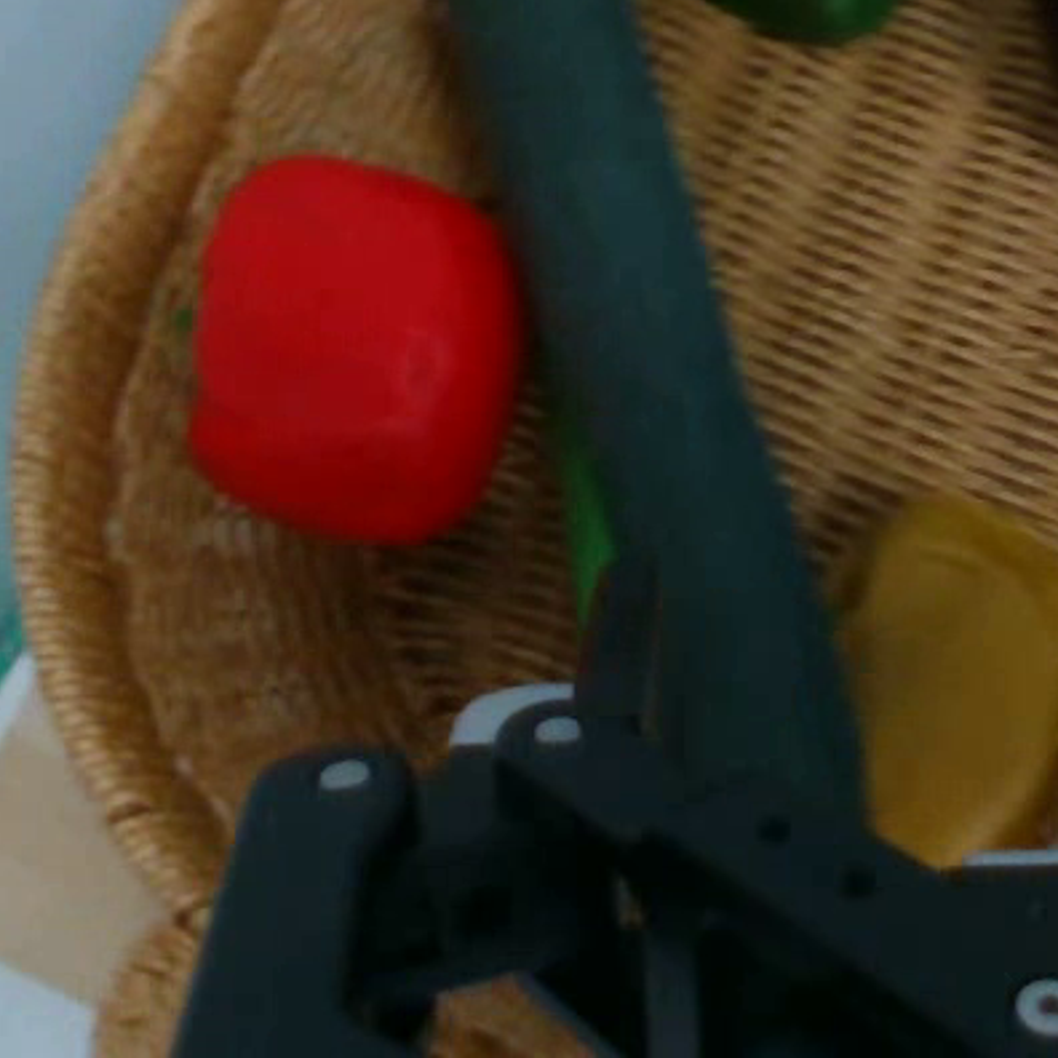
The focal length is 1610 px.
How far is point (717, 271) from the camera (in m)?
0.379
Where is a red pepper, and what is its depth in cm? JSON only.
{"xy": [345, 351], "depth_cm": 31.2}
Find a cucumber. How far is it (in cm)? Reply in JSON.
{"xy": [575, 174], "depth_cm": 31.2}
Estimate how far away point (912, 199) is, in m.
0.382
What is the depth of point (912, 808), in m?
0.294
